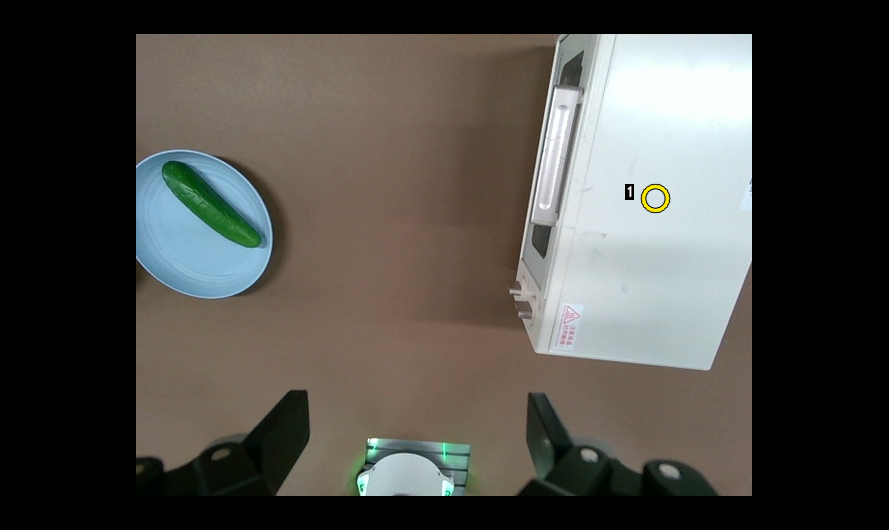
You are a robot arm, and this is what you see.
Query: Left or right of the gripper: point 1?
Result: right
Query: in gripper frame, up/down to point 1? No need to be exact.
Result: 9 centimeters up
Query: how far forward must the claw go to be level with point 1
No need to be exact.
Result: 22 centimeters
